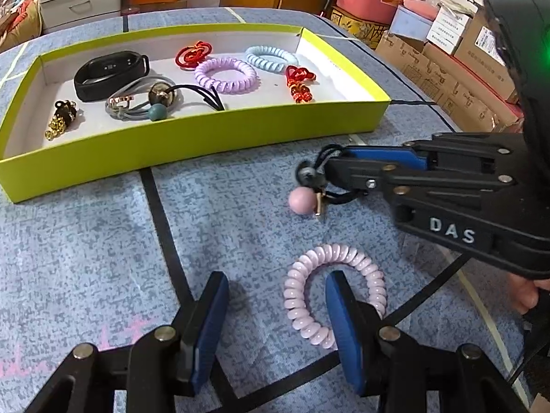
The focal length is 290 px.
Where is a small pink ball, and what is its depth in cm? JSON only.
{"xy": [301, 201], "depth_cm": 15.0}
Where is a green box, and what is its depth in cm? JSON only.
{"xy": [90, 153], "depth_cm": 12.3}
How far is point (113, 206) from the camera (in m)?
0.134
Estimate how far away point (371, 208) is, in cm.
17.2
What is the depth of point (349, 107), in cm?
18.5
